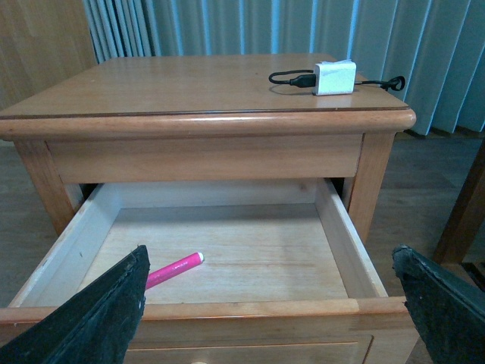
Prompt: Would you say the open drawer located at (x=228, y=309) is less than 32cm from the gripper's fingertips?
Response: yes

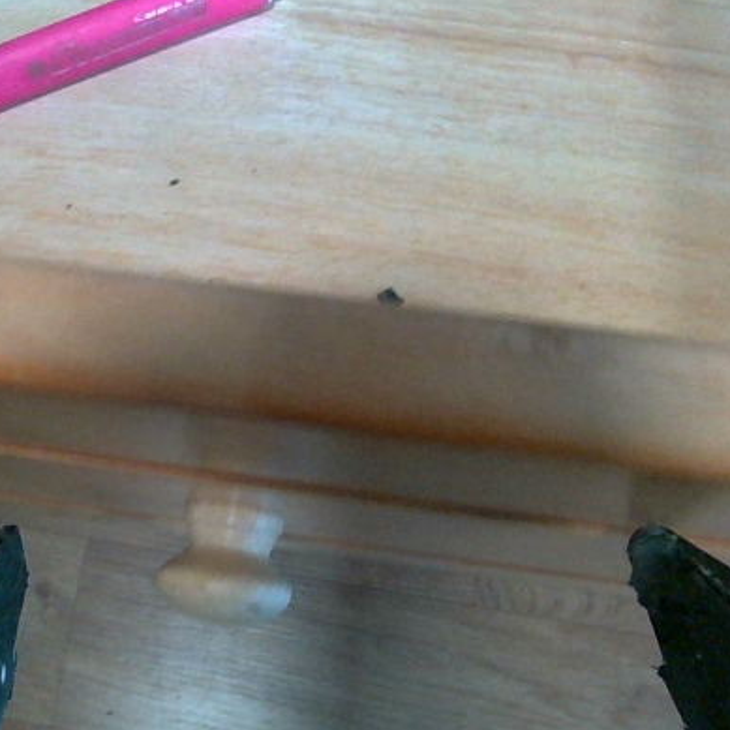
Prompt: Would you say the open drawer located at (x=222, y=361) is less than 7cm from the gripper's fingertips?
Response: yes

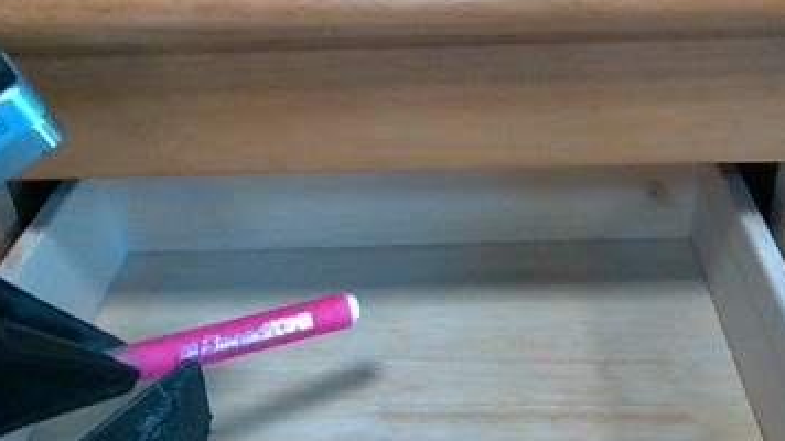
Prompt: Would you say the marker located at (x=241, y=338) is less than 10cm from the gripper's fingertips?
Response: no

